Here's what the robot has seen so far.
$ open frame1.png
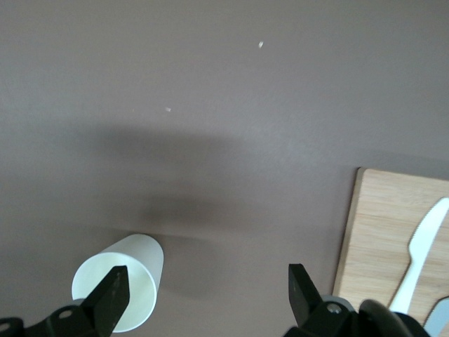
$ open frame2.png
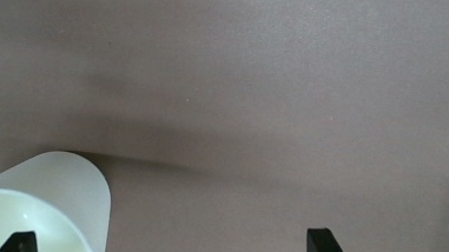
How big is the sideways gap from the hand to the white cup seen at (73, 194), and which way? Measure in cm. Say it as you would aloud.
Left by four centimetres

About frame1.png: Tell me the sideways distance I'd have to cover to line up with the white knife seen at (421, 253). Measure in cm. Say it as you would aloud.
Right by twenty-three centimetres

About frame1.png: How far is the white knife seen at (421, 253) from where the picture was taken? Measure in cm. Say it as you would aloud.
Thirty-one centimetres

